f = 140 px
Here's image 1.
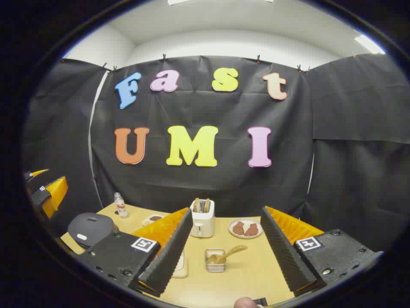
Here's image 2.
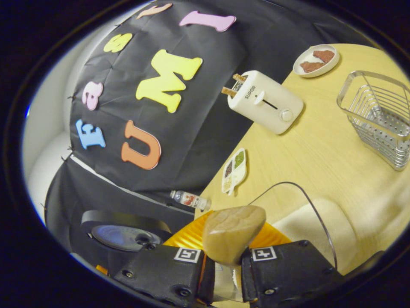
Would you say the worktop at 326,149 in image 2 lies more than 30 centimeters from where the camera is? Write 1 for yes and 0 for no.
0
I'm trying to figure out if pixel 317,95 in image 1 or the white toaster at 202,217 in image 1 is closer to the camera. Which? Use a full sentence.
Between pixel 317,95 in image 1 and the white toaster at 202,217 in image 1, the one that comes first in depth is the white toaster at 202,217 in image 1.
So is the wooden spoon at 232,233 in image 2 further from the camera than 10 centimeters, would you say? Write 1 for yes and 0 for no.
0
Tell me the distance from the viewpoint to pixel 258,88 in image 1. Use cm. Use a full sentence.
Along the camera's viewing axis, pixel 258,88 in image 1 is 93.1 centimeters out.
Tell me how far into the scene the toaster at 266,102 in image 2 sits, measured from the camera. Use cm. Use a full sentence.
Measured from the camera, the toaster at 266,102 in image 2 is 26.5 centimeters away.
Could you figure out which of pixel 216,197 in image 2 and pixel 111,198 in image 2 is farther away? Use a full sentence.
Out of pixel 216,197 in image 2 and pixel 111,198 in image 2, the one further from the camera is pixel 111,198 in image 2.
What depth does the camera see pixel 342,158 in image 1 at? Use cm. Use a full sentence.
The range from the camera to pixel 342,158 in image 1 is 53.9 centimeters.
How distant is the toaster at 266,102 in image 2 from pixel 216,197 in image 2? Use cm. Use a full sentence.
The actual distance between pixel 216,197 in image 2 and the toaster at 266,102 in image 2 is close to 50.3 centimeters.
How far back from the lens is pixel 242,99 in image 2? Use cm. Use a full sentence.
The photo places pixel 242,99 in image 2 at a depth of 28.0 centimeters.
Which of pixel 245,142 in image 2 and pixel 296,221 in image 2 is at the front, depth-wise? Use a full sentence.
In the comparison between pixel 245,142 in image 2 and pixel 296,221 in image 2, the closer to the camera is pixel 296,221 in image 2.
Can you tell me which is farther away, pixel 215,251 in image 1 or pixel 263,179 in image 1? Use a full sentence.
Checking pixel 215,251 in image 1 against pixel 263,179 in image 1, the farther from the camera turns out to be pixel 263,179 in image 1.
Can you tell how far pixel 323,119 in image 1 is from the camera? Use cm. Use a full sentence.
Pixel 323,119 in image 1 appears at a camera distance of 73.0 centimeters.
